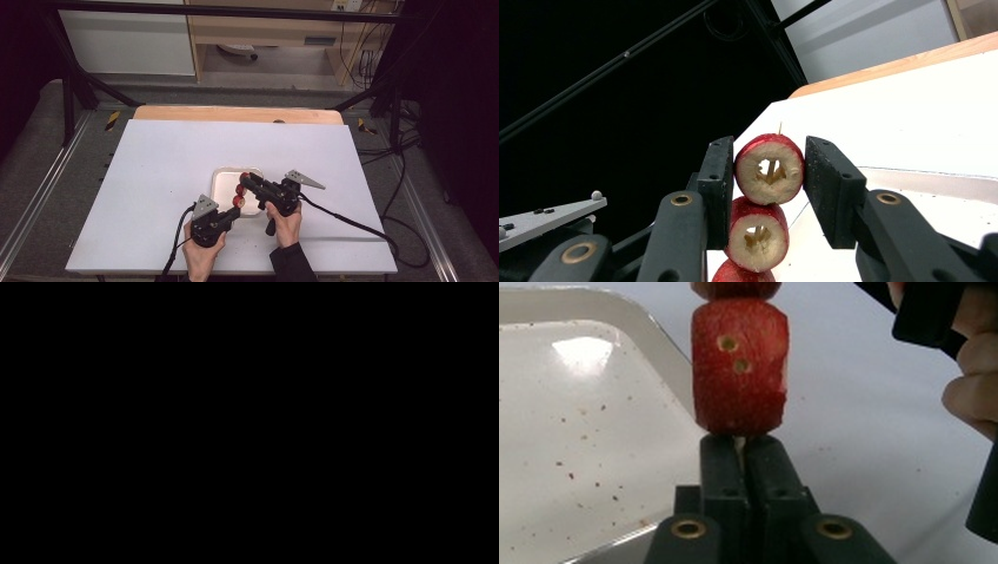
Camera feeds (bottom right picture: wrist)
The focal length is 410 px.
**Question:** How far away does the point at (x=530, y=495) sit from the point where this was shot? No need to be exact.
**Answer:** Around 14 centimeters

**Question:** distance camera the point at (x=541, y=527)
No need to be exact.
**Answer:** Around 14 centimeters

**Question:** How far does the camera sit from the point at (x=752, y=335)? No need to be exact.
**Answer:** Around 9 centimeters

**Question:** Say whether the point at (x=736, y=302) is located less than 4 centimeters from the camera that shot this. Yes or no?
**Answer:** No

